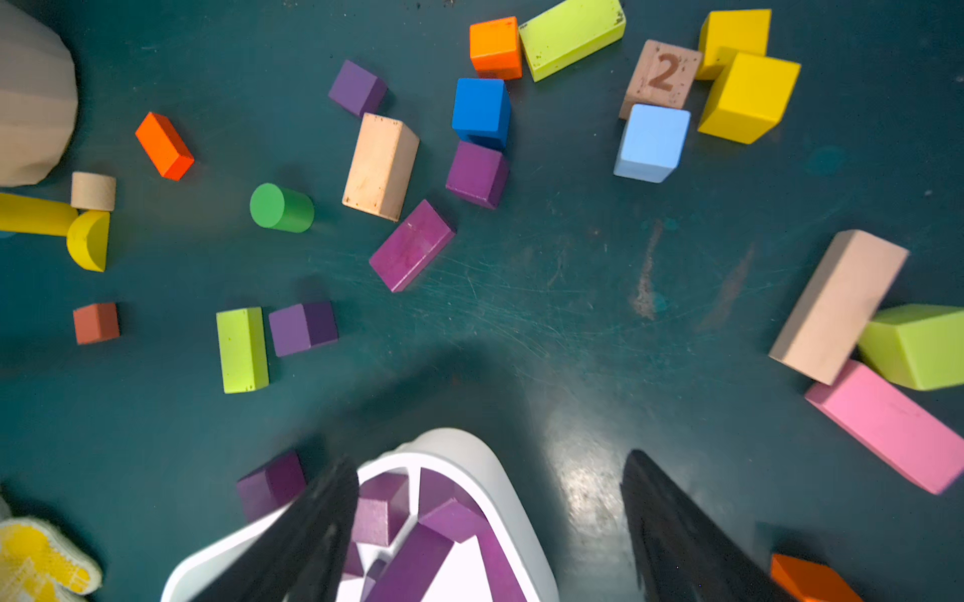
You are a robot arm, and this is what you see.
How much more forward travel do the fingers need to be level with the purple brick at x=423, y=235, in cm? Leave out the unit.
15.6
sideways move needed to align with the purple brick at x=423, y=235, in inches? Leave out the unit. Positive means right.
-1.6
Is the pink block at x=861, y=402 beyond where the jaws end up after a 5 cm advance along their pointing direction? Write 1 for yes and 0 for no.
1
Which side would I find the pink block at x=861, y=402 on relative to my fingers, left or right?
right
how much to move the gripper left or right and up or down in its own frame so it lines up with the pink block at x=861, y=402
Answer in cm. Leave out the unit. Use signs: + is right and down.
[19.5, 4.0]
